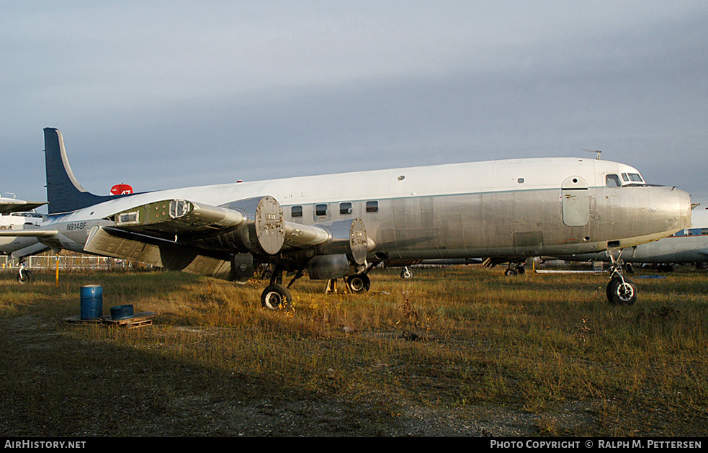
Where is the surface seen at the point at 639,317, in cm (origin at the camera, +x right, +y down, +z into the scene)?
(650, 206, 1059)

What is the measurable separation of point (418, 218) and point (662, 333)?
6.66m

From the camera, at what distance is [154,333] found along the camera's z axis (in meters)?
10.3

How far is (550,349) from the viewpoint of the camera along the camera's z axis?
8.11m

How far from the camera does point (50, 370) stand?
7.14 metres

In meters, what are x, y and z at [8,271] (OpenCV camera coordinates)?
(-31.97, 4.13, 43.06)

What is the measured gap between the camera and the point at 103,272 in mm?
40969

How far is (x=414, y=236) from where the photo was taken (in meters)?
13.9

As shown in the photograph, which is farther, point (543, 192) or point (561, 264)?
point (561, 264)

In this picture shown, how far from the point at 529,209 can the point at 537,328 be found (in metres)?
4.12

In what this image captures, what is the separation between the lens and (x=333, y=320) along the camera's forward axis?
11617mm

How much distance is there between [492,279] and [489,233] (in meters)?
15.4

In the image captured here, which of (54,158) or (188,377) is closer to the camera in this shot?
(188,377)

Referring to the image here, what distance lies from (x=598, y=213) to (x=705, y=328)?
403 centimetres

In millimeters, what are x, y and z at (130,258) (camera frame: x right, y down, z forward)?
(-5646, 801, 11773)

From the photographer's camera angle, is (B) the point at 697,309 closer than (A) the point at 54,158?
Yes

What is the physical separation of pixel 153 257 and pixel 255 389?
7494mm

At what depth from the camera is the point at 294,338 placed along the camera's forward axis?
9.52m

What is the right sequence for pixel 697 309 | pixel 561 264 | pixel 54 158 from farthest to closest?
pixel 561 264
pixel 54 158
pixel 697 309

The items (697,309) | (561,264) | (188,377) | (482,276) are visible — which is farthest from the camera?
(561,264)

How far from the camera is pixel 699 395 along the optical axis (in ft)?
18.1

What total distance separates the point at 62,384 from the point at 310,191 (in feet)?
32.4

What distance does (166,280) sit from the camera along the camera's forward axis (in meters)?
27.5
